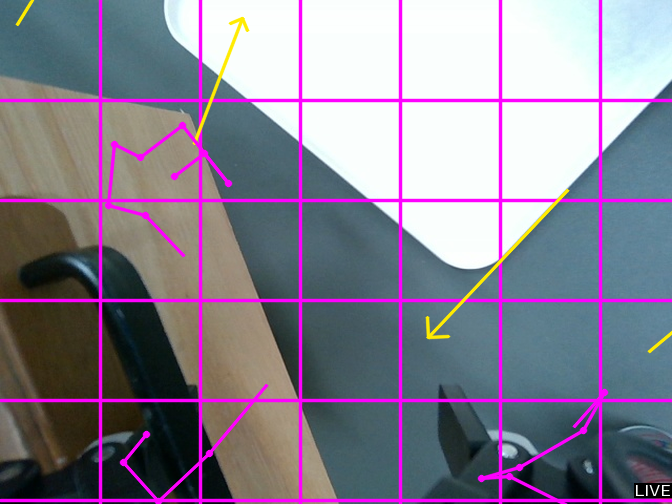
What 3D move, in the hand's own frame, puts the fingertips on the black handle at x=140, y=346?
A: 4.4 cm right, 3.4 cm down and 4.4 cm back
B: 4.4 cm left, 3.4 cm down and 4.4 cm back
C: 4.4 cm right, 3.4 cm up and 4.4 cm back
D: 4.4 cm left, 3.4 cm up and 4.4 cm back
D
